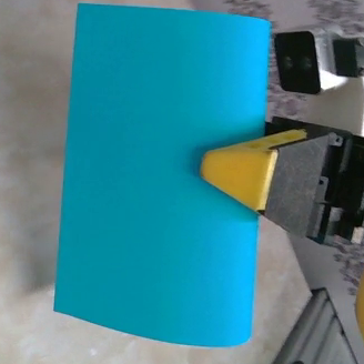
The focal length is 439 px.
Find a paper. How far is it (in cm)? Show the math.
Location: (157, 191)
Opposite edges: (151, 339), (172, 9)
Apparent size = √((172 − 151)² + (339 − 9)²) = 331 px
Physical size ≈ 19.2 cm
Depth = focal length × physical size / apparent size = 439 × 19.2 / 331 = 25.5 cm
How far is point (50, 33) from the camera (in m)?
0.434
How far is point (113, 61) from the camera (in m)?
0.254
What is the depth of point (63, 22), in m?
0.458
